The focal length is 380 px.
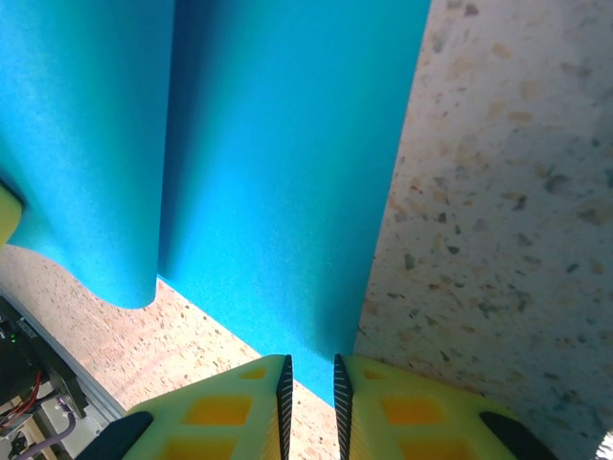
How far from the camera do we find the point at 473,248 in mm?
61

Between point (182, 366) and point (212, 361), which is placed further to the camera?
point (182, 366)

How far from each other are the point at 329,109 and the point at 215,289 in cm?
7.4

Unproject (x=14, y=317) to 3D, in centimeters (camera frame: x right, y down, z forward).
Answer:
(-33.2, 9.5, 42.0)

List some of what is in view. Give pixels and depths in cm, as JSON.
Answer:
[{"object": "sheet", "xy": [268, 173], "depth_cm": 8.3}]

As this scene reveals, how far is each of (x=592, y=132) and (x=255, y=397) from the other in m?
0.065

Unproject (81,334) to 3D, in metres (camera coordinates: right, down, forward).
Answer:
(-0.164, 0.073, 0.269)

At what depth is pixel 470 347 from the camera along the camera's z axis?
6.9 cm

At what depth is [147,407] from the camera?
0.064 meters

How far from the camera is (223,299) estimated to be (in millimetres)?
118

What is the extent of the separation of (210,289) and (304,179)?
0.201 ft

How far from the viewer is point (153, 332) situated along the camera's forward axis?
171mm

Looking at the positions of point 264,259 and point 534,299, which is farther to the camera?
point 264,259

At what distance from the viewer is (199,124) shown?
9.0 cm

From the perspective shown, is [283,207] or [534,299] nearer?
[534,299]

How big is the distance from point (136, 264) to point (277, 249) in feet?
0.154

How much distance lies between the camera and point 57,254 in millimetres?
111

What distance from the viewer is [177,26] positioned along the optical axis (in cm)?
8.2
